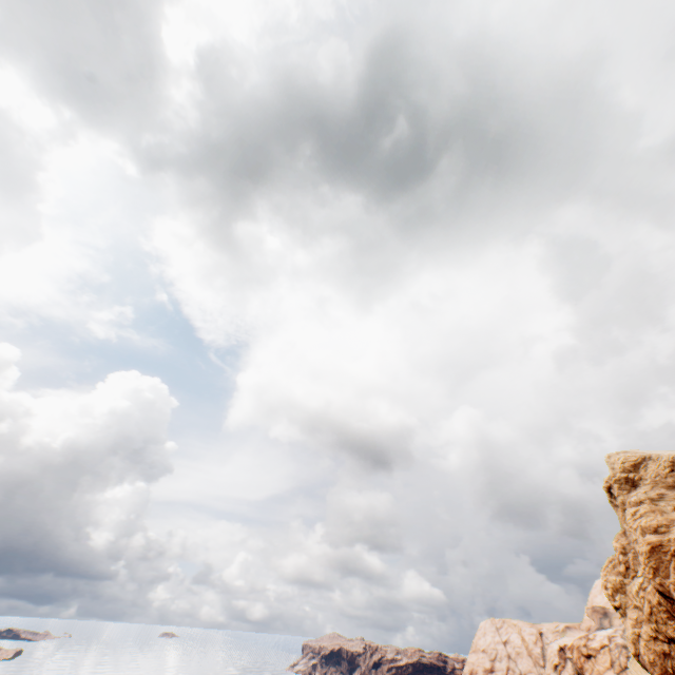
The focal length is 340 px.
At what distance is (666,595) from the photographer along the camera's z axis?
2417 cm

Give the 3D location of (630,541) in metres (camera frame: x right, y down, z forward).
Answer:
(26.79, 18.68, 30.89)

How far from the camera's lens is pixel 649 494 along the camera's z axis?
3403 cm

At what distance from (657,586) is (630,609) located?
18.7 ft

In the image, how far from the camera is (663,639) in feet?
79.4

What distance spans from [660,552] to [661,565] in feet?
2.93

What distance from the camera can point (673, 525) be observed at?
28125 mm

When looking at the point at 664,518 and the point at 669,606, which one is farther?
the point at 664,518

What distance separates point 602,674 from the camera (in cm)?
7544

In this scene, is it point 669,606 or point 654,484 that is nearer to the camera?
point 669,606

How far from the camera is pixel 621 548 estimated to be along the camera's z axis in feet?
101

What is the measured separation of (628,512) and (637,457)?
831 centimetres

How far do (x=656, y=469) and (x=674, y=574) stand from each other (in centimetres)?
1488

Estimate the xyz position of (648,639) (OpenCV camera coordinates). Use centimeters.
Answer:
(2305, 2242, 2505)

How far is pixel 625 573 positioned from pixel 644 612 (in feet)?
13.7

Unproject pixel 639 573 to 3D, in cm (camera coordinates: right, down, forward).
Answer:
(2526, 1971, 2822)

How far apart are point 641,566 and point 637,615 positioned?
4775mm

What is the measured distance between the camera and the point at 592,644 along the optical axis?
79.7 metres

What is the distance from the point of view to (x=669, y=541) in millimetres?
24984

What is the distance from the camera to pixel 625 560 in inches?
1176

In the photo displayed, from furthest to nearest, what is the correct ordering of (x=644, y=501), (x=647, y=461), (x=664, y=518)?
1. (x=647, y=461)
2. (x=644, y=501)
3. (x=664, y=518)

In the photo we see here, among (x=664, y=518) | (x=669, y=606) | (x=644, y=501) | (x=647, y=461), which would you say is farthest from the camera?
(x=647, y=461)
